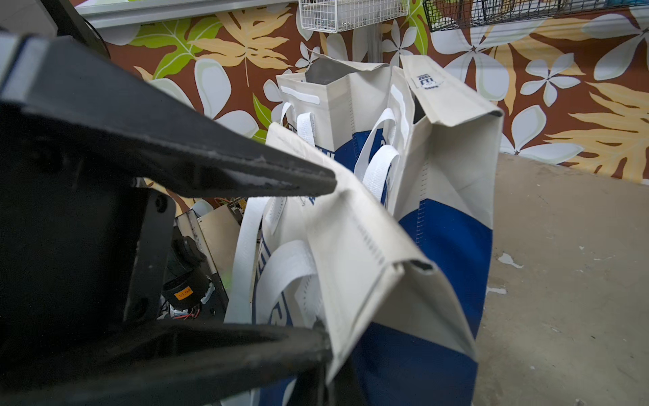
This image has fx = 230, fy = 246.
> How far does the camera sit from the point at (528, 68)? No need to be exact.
0.51 m.
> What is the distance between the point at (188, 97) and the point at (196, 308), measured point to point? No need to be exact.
0.44 m.
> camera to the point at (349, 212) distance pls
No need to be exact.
0.08 m.
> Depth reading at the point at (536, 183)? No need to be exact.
0.48 m.
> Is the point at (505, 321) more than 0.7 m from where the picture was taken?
No.
